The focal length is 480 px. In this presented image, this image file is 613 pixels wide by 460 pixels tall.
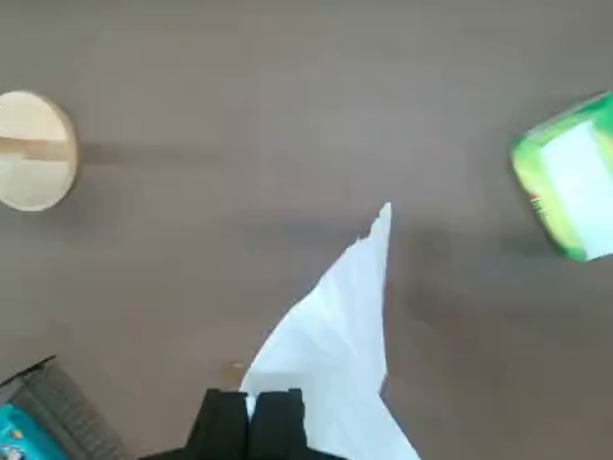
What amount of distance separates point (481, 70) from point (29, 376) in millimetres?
685

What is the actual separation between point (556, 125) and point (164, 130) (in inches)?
16.12

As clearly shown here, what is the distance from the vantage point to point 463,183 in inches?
20.05

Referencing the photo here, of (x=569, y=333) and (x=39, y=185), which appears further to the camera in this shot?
(x=39, y=185)

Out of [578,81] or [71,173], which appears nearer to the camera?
[578,81]

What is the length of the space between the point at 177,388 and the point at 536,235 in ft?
1.49

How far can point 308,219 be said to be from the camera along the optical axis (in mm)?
546

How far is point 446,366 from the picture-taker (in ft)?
1.73

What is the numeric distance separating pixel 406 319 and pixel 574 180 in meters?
0.21

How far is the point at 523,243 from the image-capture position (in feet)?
1.65

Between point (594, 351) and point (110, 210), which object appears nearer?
point (594, 351)

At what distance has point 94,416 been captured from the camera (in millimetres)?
630

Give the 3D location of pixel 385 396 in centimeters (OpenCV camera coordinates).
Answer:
(9.0, 19.2, 54.6)

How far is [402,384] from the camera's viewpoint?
0.54m

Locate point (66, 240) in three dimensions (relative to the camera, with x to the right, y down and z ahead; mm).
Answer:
(-312, 14, 612)

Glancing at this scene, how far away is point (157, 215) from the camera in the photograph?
582 mm

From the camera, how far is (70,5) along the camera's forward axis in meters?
0.58

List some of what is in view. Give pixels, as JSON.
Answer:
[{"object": "tissue", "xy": [337, 334]}]
